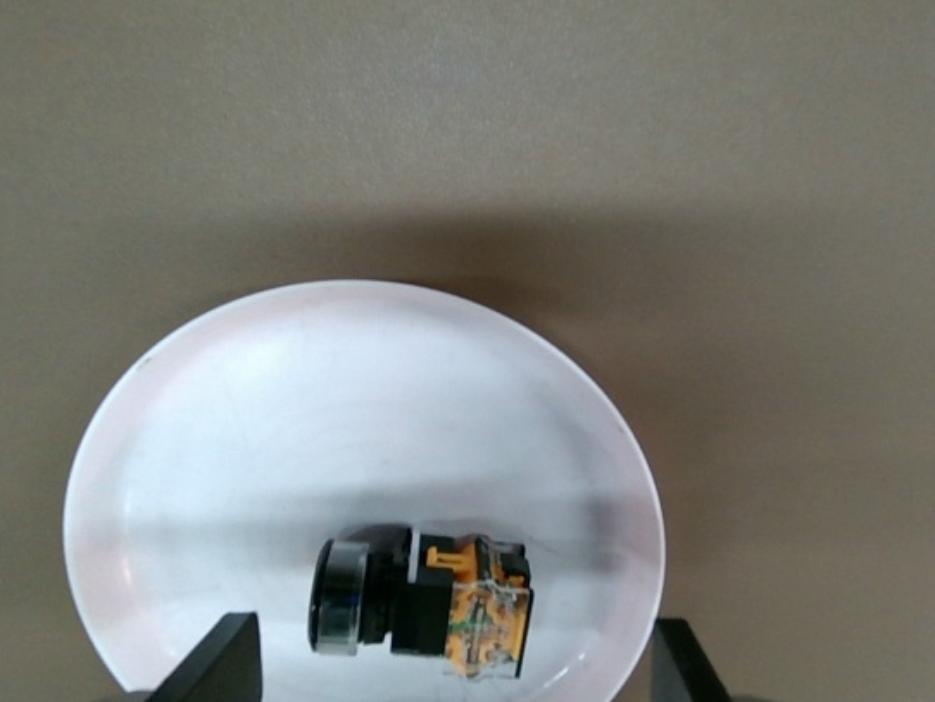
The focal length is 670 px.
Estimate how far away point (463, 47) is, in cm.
18.2
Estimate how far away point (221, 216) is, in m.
0.194
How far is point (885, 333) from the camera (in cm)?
20.8
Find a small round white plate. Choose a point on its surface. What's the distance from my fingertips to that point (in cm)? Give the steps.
Where the fingertips would meet: at (462, 633), depth ≈ 16.4 cm
Small round white plate: at (304, 414), depth ≈ 21.0 cm
Ahead = object depth - fingertip depth = 21.0 - 16.4 = 4.6 cm
Right of the fingertips ≈ -5.3 cm
Down from the fingertips ≈ -5.2 cm
Total distance = √(ahead² + right² + down²) = √(4.6² + (-5.3)² + (-5.2)²) = 8.7 cm
